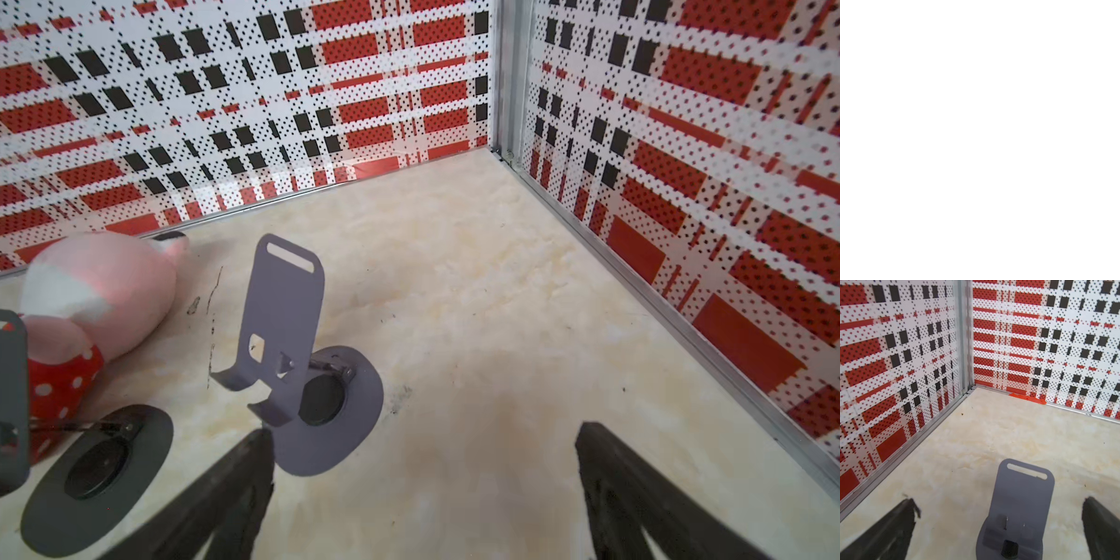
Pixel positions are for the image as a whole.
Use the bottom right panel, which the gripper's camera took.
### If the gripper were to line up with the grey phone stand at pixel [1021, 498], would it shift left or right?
Right, as far as I can tell.

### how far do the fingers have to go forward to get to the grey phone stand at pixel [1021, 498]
Approx. 6.2 centimetres.

